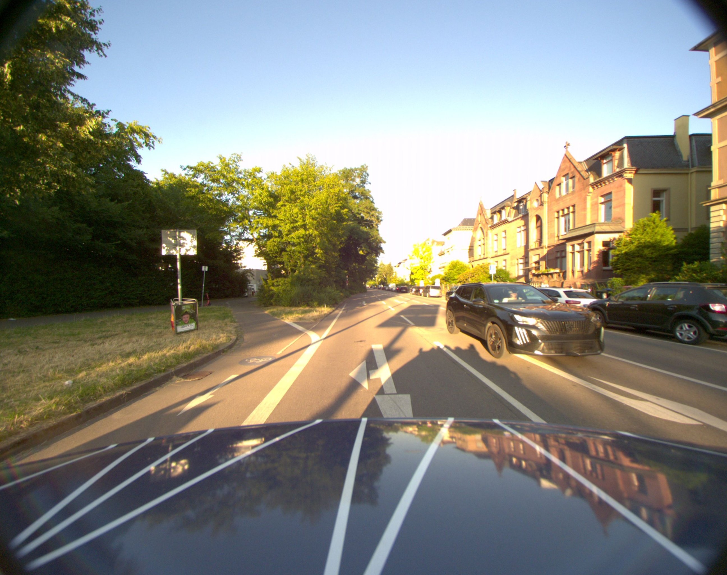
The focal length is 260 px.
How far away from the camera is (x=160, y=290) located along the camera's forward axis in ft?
64.8

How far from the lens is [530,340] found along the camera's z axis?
14.5ft

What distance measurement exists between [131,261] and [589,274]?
34350mm

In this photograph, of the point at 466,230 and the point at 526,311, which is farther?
the point at 466,230

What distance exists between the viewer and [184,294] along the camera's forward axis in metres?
22.3

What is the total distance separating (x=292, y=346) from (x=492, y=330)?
5.31 meters

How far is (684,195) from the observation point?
64.5ft

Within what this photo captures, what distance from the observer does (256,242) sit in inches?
809

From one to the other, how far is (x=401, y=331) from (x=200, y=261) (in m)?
23.6

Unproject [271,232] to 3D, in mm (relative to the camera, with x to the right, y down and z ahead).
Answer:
(-6803, -4218, 18517)

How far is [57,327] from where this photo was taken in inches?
379

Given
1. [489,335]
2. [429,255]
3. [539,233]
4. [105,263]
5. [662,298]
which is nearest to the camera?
[489,335]

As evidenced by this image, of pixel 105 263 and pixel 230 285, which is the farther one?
pixel 230 285

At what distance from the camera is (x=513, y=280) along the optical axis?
31.3 meters

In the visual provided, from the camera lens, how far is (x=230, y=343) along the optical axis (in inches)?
289

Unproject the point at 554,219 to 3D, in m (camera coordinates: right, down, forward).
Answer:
(19.70, -7.36, 26.50)

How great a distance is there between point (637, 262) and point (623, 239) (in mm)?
1952

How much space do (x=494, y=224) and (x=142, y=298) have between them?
138 ft

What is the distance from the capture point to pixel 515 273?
3399 centimetres

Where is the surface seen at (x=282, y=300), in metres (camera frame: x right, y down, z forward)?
(-5.90, 0.76, 18.37)

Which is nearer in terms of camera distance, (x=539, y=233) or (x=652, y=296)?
(x=652, y=296)

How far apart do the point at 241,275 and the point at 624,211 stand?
40307 millimetres

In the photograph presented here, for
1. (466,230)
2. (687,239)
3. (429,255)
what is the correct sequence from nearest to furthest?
(687,239), (466,230), (429,255)
